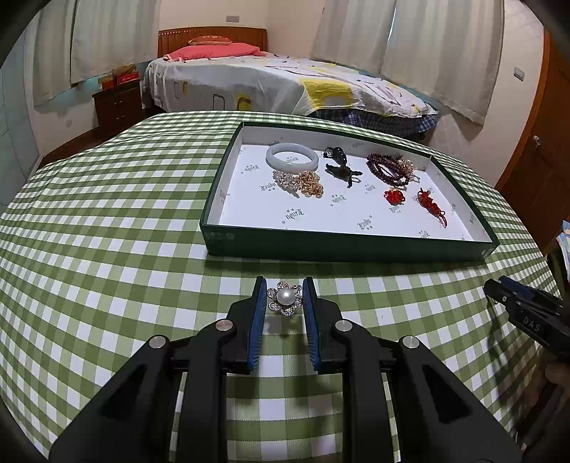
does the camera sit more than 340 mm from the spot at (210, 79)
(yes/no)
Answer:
Yes.
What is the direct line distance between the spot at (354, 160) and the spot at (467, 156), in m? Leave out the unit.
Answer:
1.636
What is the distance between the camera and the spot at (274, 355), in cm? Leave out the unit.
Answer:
12.0
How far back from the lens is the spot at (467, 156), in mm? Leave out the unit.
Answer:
1184
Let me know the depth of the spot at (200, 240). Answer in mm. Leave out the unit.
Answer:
175
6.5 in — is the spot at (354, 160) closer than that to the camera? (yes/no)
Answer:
No.
